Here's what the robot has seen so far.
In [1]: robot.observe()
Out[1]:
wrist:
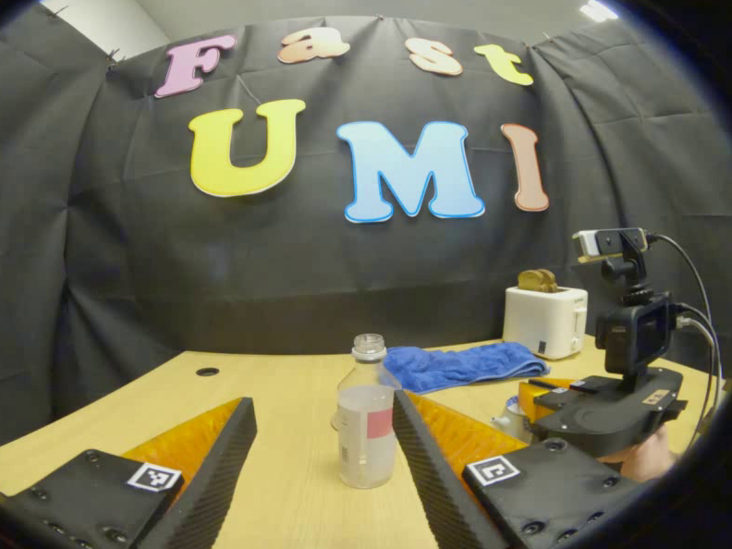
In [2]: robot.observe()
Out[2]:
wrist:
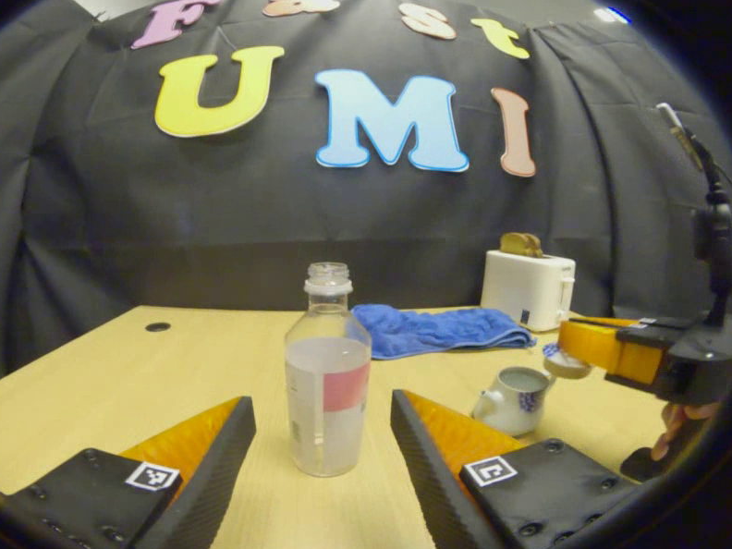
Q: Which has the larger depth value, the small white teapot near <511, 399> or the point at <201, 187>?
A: point at <201, 187>
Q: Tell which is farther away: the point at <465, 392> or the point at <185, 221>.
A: point at <185, 221>
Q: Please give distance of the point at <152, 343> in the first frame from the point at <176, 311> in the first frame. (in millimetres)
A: 165
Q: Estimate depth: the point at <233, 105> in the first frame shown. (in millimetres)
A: 681
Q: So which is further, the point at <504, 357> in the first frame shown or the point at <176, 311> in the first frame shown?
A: point at <176, 311> in the first frame shown
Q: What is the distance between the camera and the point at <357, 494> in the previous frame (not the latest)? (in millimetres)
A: 257
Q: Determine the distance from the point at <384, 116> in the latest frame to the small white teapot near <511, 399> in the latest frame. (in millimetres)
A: 692
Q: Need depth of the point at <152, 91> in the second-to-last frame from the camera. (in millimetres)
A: 639
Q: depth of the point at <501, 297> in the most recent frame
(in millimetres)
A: 699
